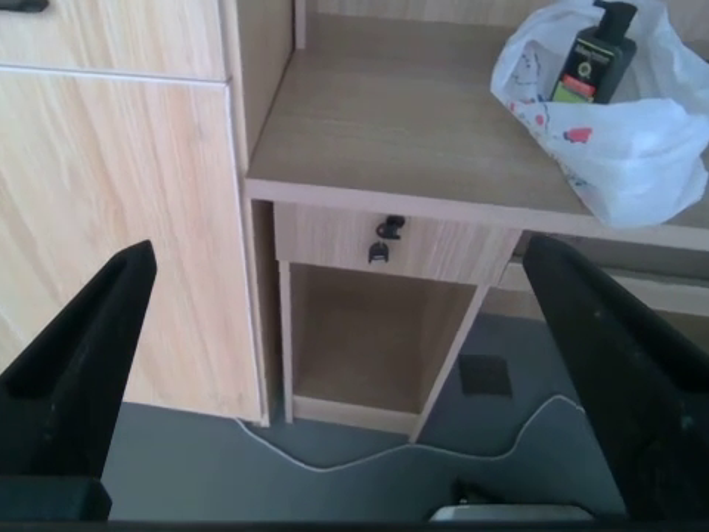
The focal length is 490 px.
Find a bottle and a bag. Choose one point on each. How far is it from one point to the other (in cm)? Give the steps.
Bottle: at (603, 52), depth: about 55.6 cm
Bag: at (625, 147), depth: about 45.4 cm
Gap across the image: about 14.5 cm
Depth gap = 55.6 - 45.4 = 10.2 cm
Distance = sqrt(gap across the image^2 + depth gap^2) = sqrt(14.5^2 + 10.2^2) = 17.7 cm
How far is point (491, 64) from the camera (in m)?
0.703
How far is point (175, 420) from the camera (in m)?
1.063
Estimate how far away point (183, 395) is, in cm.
94.7
